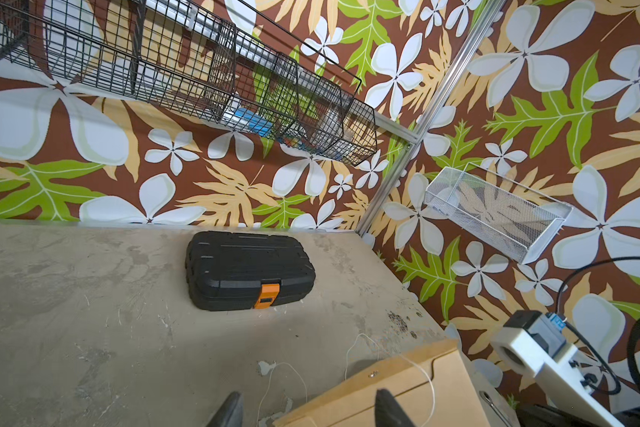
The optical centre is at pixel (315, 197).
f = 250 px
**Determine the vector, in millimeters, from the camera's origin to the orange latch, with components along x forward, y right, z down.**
446, -79, 151

